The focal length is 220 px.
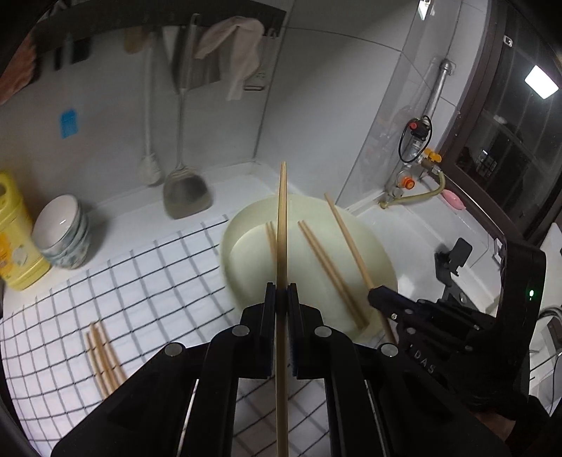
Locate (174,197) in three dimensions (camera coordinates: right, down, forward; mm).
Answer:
(-199, -70, 363)

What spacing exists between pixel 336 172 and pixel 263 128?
23.1cm

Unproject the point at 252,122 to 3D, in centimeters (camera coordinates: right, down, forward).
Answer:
(-6.9, -27.5, 47.1)

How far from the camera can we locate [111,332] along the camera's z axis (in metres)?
0.218

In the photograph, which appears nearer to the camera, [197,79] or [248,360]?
[248,360]

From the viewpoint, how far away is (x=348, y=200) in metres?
0.475

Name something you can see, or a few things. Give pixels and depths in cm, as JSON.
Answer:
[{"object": "checked cloth", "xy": [148, 281], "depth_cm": 29.2}]

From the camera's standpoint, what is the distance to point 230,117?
0.422 m

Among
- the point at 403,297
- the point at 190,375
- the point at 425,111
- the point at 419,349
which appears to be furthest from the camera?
the point at 425,111

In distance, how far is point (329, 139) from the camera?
0.380 meters

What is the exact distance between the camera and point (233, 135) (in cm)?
46.2

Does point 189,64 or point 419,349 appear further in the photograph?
point 189,64

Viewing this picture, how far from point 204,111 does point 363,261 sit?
0.440 meters

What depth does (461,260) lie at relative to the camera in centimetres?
43.2

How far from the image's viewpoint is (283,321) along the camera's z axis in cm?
11.9

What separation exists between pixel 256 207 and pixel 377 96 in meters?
0.287

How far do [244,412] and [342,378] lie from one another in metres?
0.249

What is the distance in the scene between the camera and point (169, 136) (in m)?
0.348
